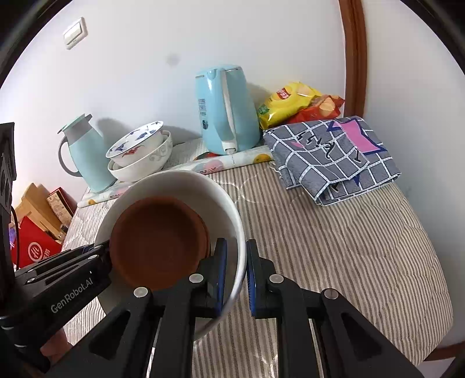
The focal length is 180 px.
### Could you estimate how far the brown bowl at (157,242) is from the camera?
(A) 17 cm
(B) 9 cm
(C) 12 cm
C

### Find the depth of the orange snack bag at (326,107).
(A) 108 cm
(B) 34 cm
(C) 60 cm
B

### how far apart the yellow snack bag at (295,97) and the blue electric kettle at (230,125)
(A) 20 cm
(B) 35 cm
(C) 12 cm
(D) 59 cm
A

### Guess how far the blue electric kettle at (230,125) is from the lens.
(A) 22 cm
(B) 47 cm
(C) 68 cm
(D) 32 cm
D

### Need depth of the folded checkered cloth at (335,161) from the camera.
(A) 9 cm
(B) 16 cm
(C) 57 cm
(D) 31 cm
D

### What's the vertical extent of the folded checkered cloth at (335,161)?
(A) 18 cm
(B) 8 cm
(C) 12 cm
B

